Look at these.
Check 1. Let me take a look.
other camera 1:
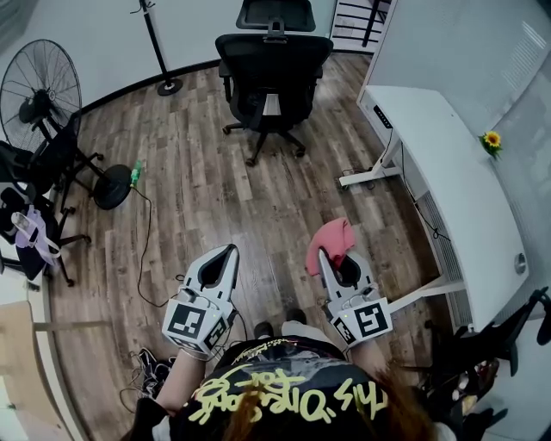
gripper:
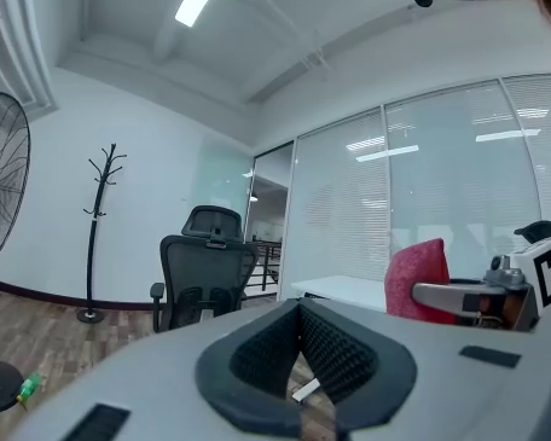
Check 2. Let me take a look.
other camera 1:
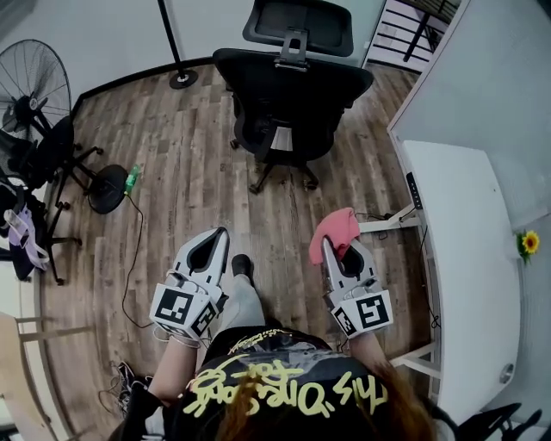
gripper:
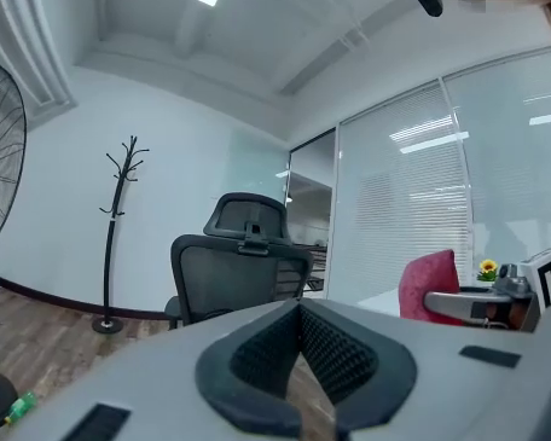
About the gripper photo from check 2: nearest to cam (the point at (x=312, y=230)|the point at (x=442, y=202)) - the point at (x=442, y=202)
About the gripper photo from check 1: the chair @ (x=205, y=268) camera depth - 3.1 ft
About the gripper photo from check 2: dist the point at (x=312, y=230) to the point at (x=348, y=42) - 7.3 ft
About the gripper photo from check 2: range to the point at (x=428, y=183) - 3.2 ft
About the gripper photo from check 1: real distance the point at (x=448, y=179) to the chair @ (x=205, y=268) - 5.5 ft
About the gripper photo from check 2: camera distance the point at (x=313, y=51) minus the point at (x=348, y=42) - 1.0 ft
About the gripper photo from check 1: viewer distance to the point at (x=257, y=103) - 9.6 ft
